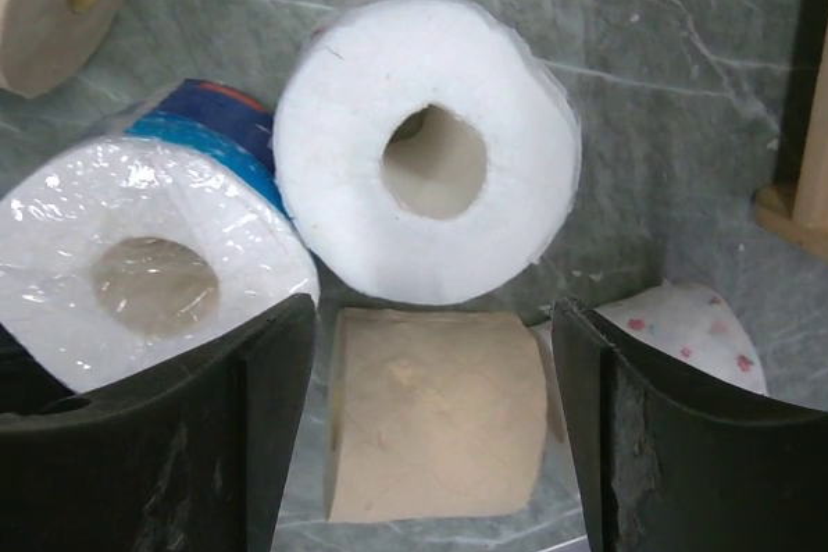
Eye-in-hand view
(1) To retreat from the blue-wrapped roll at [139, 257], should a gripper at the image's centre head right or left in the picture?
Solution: right
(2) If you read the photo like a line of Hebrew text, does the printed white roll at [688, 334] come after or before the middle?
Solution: before
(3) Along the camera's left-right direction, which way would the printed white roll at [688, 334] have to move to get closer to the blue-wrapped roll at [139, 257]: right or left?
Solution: left
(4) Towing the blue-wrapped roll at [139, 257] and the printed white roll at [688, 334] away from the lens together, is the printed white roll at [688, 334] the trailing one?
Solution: no
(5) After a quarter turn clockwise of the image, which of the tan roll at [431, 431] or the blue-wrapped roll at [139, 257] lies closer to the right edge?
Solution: the blue-wrapped roll
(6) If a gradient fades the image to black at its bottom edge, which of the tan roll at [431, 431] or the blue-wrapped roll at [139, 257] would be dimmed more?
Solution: the tan roll
